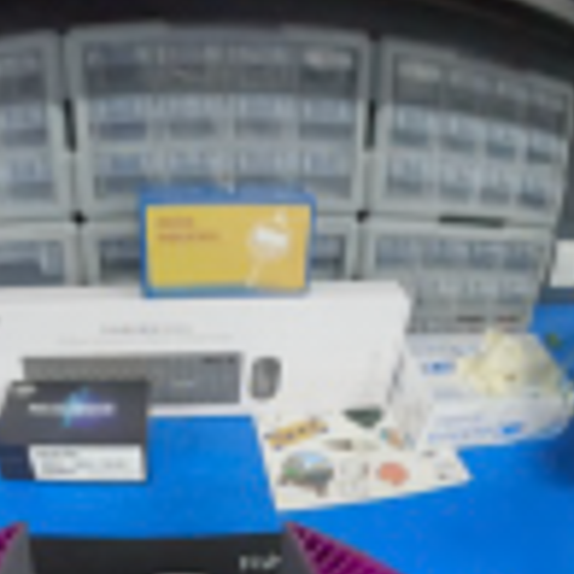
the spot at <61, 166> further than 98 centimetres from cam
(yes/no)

no

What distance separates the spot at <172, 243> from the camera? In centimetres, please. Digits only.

44.0

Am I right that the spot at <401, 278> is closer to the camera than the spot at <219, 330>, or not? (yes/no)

no

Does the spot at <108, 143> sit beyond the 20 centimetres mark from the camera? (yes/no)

yes

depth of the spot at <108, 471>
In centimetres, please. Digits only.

42.2

